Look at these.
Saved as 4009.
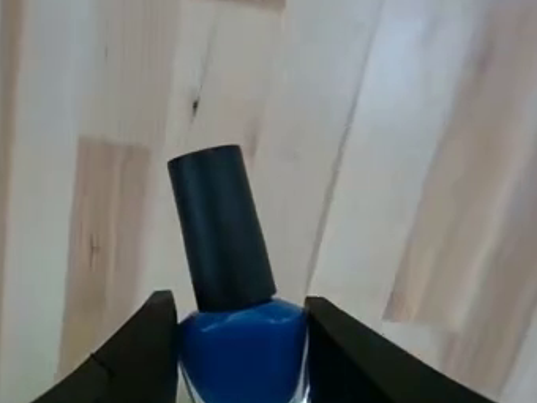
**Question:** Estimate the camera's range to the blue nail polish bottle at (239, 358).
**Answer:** 87 mm

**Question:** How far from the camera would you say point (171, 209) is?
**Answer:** 266 mm

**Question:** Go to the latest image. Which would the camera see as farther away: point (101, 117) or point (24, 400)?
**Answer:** Point (24, 400)

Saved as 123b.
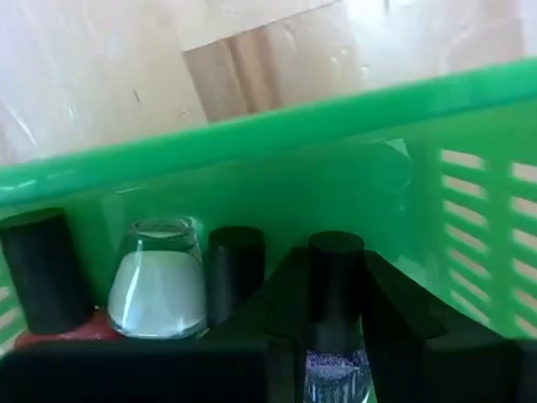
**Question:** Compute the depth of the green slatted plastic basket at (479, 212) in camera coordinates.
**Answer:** 102 mm

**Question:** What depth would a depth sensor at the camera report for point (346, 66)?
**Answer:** 94 mm

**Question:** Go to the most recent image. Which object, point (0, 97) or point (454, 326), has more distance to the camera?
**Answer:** Point (0, 97)

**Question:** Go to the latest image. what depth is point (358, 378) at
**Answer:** 93 mm

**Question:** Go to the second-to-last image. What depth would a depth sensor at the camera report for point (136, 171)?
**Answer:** 260 mm

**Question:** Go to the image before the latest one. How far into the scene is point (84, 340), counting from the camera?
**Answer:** 283 mm

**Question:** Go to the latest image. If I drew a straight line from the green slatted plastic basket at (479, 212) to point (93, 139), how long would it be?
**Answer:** 113 mm

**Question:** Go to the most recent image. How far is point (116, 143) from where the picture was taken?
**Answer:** 103 mm

